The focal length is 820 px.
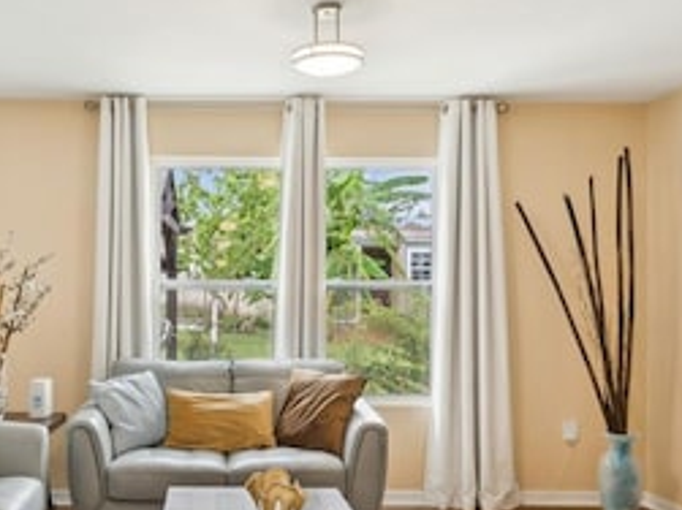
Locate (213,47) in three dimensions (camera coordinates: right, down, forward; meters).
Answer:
(-0.63, -1.00, 3.93)

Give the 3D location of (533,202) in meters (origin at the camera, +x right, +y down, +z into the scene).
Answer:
(1.15, -0.32, 5.32)

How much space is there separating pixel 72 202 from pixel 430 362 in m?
2.46

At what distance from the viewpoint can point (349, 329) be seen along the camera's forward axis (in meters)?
5.25

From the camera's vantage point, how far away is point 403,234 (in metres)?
5.33

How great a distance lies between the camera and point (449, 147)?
5.16 metres

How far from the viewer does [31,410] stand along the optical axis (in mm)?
4349

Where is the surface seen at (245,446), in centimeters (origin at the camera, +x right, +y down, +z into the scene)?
(-51, 100, 420)

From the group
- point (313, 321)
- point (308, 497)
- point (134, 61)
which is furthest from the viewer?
point (313, 321)

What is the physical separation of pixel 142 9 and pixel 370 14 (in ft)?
3.16

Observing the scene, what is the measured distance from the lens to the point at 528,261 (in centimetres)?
529

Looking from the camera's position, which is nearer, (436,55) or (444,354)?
(436,55)

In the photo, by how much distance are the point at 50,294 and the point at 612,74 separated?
343cm

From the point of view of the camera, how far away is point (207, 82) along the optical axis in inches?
180

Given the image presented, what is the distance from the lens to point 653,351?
5329 millimetres

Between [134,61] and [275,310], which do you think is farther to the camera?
[275,310]

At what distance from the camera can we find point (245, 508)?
296cm

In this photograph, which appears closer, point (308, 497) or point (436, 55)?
point (308, 497)

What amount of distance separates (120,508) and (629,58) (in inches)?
132

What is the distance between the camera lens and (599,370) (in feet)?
17.4

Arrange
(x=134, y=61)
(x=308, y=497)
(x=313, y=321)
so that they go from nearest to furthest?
(x=308, y=497) → (x=134, y=61) → (x=313, y=321)

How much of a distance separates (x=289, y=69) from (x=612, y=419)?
273 centimetres

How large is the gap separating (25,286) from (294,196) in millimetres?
1742
